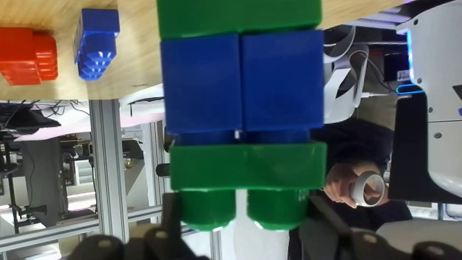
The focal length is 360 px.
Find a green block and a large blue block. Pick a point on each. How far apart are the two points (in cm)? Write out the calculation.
Green block: at (195, 14), depth ≈ 13.9 cm
Large blue block: at (282, 56), depth ≈ 13.9 cm
Offset across the image ≈ 3.7 cm
Depth offset = 13.9 - 13.9 = 0.0 cm
Distance = √(offset across the image² + depth offset²) = √(3.7² + 0.0²) = 3.7 cm
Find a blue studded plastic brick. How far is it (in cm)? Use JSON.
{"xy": [99, 23], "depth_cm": 30.2}
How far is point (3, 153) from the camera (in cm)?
166.5
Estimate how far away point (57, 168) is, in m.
2.794
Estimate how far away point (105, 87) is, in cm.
71.0
